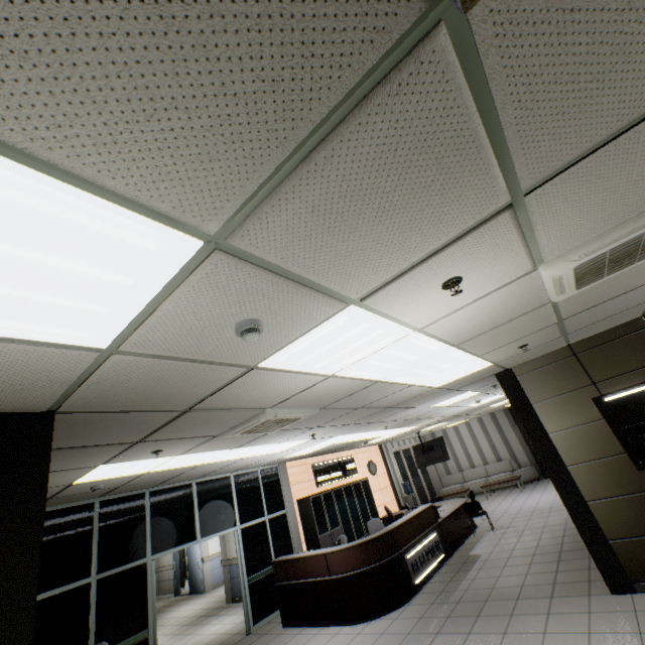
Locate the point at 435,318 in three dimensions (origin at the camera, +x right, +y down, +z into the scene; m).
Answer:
(0.93, -0.03, 2.66)

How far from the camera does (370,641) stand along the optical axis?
518 centimetres

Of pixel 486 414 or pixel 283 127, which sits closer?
pixel 283 127

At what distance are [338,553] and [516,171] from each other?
728 cm

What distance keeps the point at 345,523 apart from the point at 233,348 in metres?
9.94

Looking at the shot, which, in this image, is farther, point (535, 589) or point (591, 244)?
point (535, 589)

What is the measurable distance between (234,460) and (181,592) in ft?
40.4

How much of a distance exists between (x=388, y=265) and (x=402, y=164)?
635 millimetres

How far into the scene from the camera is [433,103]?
1.01 m

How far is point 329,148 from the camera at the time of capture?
1050 millimetres

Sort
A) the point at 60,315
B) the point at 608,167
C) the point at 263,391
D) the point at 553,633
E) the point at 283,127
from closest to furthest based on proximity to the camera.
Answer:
1. the point at 283,127
2. the point at 60,315
3. the point at 608,167
4. the point at 263,391
5. the point at 553,633

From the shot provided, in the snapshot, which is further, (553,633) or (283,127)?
(553,633)

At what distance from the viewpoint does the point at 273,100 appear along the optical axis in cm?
88

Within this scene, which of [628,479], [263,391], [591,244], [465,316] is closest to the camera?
[591,244]

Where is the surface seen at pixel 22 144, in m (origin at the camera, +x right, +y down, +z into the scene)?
(-0.76, -0.45, 0.81)

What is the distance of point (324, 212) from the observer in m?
1.29

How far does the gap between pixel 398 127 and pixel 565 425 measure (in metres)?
5.94

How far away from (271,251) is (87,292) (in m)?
0.77

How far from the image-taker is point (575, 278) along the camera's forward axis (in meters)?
2.55

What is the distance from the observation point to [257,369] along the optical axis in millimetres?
2582

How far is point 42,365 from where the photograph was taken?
5.60 feet

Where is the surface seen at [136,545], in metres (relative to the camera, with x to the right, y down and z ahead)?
(-3.64, 4.37, 6.32)

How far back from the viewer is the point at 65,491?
478 cm
